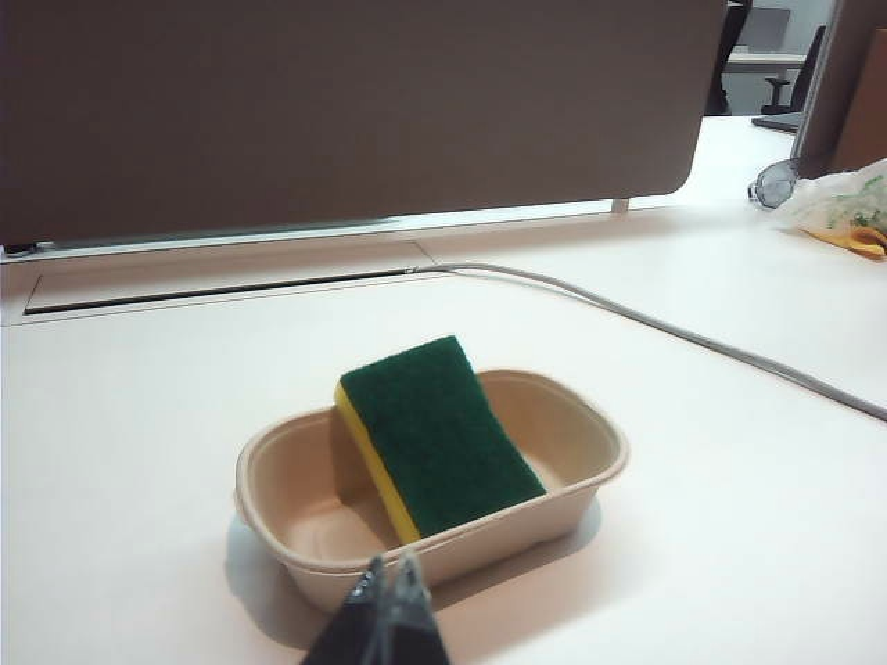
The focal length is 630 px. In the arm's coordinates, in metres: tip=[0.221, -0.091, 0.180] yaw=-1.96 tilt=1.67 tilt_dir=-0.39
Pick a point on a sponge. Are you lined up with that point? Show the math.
Sponge: at (442, 432)
Spot straight below the gripper: below the image
Gap right in the image ≈ 0.006 m
Gap up in the image ≈ 0.196 m
Image right, in the arm's axes = (cos(yaw), sin(yaw)) = (cos(-1.96), sin(-1.96)) = (-0.379, -0.925)
Image up, in the arm's axes = (-sin(yaw), cos(yaw)) = (0.925, -0.379)
Move = gap right * image right + gap up * image up = 0.006 * (-0.379, -0.925) + 0.196 * (0.925, -0.379) = (0.179, -0.080) m
Target = tip + move = (0.221, -0.091) + (0.179, -0.080) = (0.400, -0.171) m
Length of the move = sqrt(0.179^2 + (-0.080)^2) = 0.196 m
Lined up (within 0.02 m)? 0.196 >= 0.02, so no
